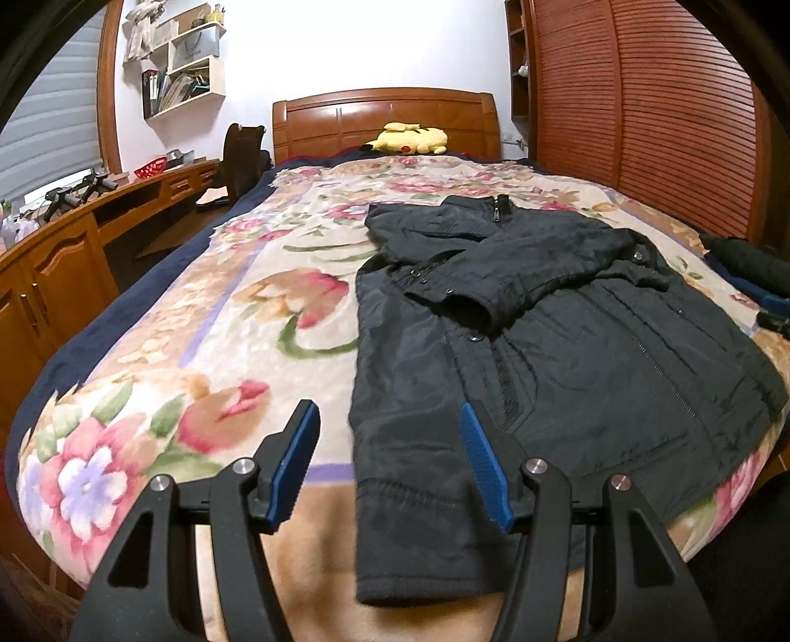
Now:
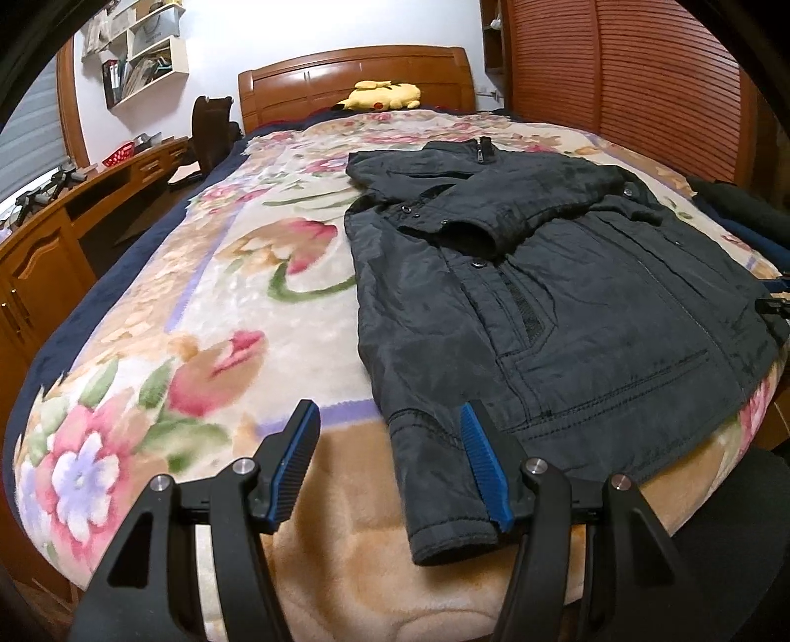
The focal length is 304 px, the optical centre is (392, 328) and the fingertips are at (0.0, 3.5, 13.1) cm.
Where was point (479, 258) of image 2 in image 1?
[476, 331]
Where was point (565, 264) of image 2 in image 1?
[556, 343]
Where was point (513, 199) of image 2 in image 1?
[517, 270]
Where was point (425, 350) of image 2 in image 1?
[405, 425]
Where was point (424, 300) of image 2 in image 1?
[414, 375]
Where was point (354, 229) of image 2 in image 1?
[363, 292]
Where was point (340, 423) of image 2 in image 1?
[323, 481]
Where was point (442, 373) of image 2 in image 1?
[416, 450]
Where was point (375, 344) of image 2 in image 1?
[361, 416]
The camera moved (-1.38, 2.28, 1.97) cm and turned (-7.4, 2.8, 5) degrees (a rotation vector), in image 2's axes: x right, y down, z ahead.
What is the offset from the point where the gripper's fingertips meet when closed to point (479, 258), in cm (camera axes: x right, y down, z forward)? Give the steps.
In image 1: (476, 331)
Lens distortion: too large to triangulate
Estimated depth ~ 25.1 cm
Right of the camera ~ 7.5 cm
Down from the camera ~ -6.1 cm
From the fingertips = (right, down, depth) - fingertips = (7.5, -6.1, 25.1) - (0.0, 3.5, 13.1) = (7.5, -9.6, 12.0) cm
Is that point where the fingertips would close? no
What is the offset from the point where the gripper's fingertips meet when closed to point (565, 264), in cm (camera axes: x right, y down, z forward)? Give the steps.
In image 1: (556, 343)
Lens distortion: too large to triangulate
Estimated depth ~ 21.3 cm
Right of the camera ~ 13.9 cm
Down from the camera ~ -5.1 cm
From the fingertips = (right, down, depth) - fingertips = (13.9, -5.1, 21.3) - (0.0, 3.5, 13.1) = (13.9, -8.6, 8.2) cm
Is that point where the fingertips would close? no
